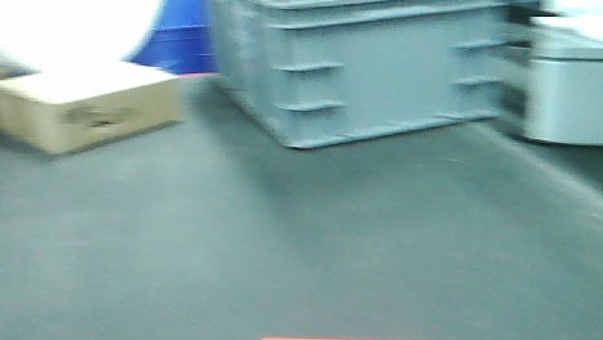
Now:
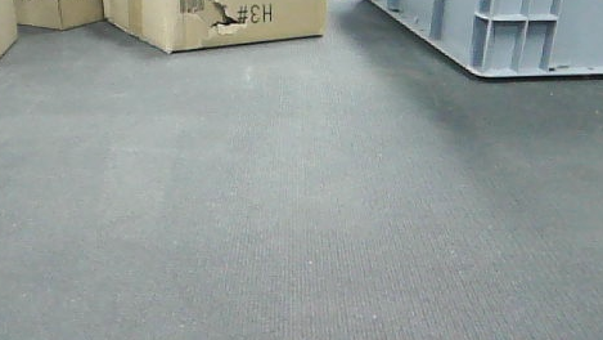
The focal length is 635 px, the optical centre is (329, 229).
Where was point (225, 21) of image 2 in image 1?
[98, 124]
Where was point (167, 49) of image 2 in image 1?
[55, 152]
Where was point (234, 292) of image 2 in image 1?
[131, 330]
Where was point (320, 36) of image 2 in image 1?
[177, 123]
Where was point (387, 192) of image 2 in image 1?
[225, 249]
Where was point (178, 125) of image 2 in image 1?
[76, 219]
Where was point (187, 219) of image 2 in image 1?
[94, 289]
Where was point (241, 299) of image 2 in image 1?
[135, 333]
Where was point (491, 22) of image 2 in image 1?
[294, 111]
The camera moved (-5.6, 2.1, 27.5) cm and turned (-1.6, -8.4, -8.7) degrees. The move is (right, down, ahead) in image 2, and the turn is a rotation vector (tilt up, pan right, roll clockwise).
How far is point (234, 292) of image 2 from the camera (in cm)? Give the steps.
In image 1: (131, 330)
Lens distortion: small
Corrected for the turn = (131, 330) rotated by (1.6, 8.4, 8.7) degrees = (219, 286)
Disparity in x = 219 - 234 = -15 px
Pixels from centre = 219 - 329 = -110 px
Depth = (focal length * move right - pixels from centre * move ahead) / disparity = (635 * (-5.6) - (-110) * 27.5) / (-15) = (-3556 - (-3025)) / (-15) = -531 / (-15) = 35.4 cm
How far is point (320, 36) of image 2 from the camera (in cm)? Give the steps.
In image 1: (177, 123)
Lens distortion: small
Corrected for the turn = (177, 123) rotated by (1.6, 8.4, 8.7) degrees = (291, 93)
Disparity in y = 93 - 36 = 57 px
Pixels from centre = 93 - 229 = -136 px
Depth = (focal length * move down - pixels from centre * move ahead) / disparity = (635 * 2.1 - (-136) * 27.5) / 57 = (1333.5 - (-3740)) / 57 = 5073.5 / 57 = 89.0 cm
